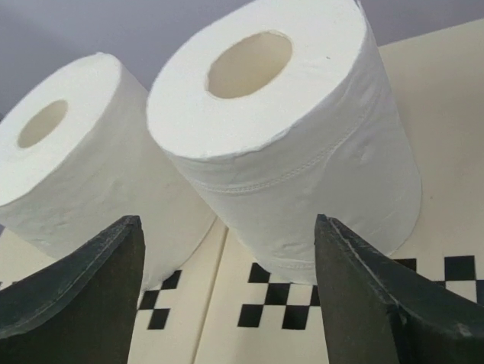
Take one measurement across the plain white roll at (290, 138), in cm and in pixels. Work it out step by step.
True size ≈ 8.6 cm
Opposite edges: (187, 179), (393, 98)
Size in pixels = sqrt((393 - 187)^2 + (179 - 98)^2) = 221 px
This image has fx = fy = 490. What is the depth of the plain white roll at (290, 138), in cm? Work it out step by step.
Distance = focal length * true size / size in pixels = 490 * 8.6 / 221 = 19.1 cm
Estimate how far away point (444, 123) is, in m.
0.264
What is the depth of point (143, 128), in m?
0.256
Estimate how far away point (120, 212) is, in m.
0.257
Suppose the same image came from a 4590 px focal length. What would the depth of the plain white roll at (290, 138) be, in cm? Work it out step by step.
Distance = focal length * true size / size in pixels = 4590 * 8.6 / 221 = 178.6 cm
